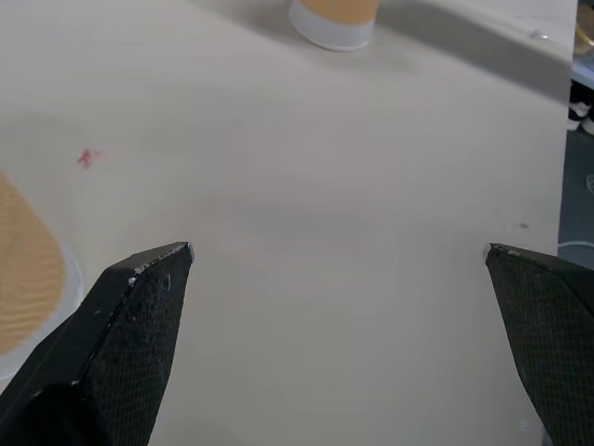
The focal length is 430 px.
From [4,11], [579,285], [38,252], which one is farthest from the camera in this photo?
[4,11]

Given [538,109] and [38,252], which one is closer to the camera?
[38,252]

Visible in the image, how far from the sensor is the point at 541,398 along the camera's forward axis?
7.8 centimetres

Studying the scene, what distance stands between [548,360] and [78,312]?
0.267 ft

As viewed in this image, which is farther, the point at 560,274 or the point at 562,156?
the point at 562,156

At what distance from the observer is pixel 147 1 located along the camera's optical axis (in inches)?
12.00

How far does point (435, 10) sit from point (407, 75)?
0.371ft

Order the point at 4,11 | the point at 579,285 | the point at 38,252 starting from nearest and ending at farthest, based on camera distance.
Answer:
the point at 579,285 < the point at 38,252 < the point at 4,11

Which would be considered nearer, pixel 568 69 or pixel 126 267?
pixel 126 267

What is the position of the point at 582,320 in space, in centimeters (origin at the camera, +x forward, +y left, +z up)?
(6.8, -4.6, -1.6)

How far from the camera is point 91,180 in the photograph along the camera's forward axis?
8.35 inches

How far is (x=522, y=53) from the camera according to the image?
0.368 metres

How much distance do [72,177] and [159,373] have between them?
16.5 centimetres

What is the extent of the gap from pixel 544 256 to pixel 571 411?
31 millimetres

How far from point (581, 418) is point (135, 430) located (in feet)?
0.238

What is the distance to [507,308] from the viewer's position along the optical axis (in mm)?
93

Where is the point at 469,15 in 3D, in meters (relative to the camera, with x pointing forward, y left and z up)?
(0.387, -0.159, 0.191)

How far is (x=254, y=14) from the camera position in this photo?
1.056ft

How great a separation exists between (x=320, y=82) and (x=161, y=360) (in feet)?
0.814

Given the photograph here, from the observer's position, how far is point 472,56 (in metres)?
0.348

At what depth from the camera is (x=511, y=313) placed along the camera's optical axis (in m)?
0.091

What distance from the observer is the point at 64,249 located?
0.188m

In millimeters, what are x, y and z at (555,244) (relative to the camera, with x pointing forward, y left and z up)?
(241, -149, -12)
